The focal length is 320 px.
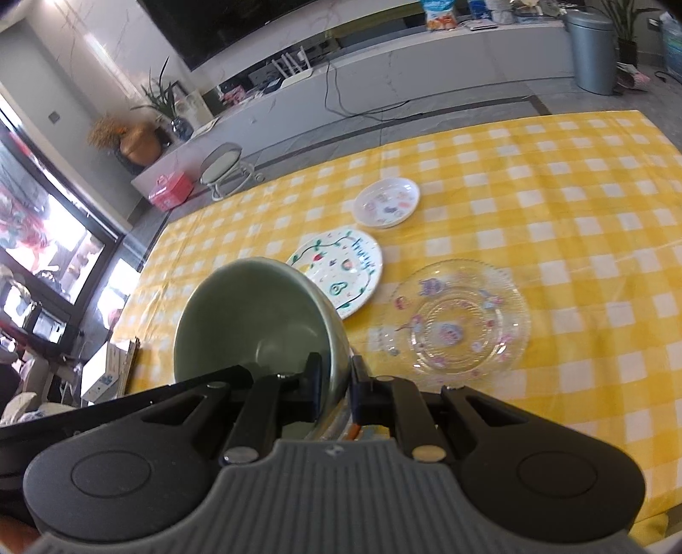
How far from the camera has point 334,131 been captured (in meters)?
1.58

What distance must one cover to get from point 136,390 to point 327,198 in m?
0.48

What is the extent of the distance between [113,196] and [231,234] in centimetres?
243.4

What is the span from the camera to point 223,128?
1738 millimetres

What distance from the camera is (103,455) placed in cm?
4.4

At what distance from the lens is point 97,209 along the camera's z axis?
6.901ft

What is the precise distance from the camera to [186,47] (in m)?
1.39

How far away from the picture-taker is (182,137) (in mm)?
1869

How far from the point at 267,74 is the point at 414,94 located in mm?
914

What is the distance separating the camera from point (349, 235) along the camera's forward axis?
1.395 ft

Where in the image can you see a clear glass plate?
(458, 321)

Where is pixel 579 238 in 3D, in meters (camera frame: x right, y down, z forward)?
(0.275, -0.056, 0.283)

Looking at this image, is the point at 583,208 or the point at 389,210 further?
the point at 389,210

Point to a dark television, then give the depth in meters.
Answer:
(255, 25), 1.294 meters

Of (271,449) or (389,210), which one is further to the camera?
(389,210)

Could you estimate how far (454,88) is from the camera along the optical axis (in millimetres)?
1338

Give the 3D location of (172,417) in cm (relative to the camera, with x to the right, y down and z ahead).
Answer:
(-4.1, 3.2, 6.8)

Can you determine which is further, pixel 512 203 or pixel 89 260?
pixel 89 260

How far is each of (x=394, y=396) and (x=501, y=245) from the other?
0.31 m
